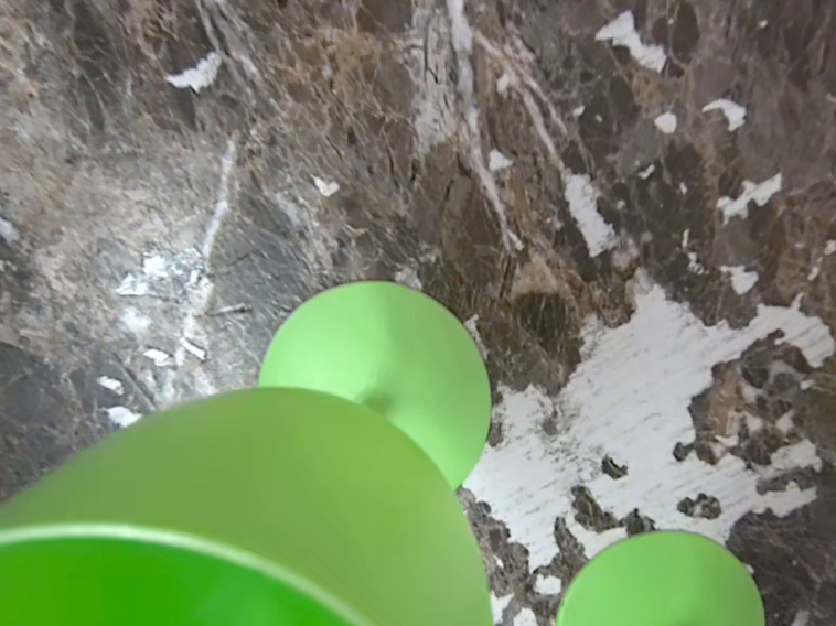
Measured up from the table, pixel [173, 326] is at 0.000 m.
